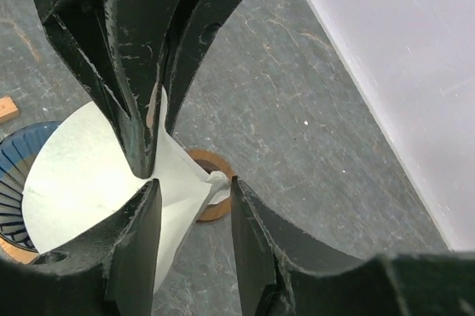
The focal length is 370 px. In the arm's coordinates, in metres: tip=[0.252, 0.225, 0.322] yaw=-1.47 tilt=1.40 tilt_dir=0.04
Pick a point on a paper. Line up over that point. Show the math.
Paper: pixel (82, 182)
Going straight down, the gripper lands at: (184, 200)
Offset right in the picture ~ -0.045 m
Offset up in the picture ~ 0.015 m
Picture right, in the arm's axes = (cos(yaw), sin(yaw)) = (cos(-1.47), sin(-1.47)) = (0.101, -0.995)
Picture up, in the arm's axes = (-sin(yaw), cos(yaw)) = (0.995, 0.101)
Move = offset right * picture right + offset up * picture up = -0.045 * (0.101, -0.995) + 0.015 * (0.995, 0.101) = (0.010, 0.046) m
Goal = tip + move = (0.252, 0.225) + (0.010, 0.046) = (0.262, 0.271) m
Length of the move = sqrt(0.010**2 + 0.046**2) = 0.047 m
Lined up before moving (within 0.02 m)? 0.047 >= 0.02, so no
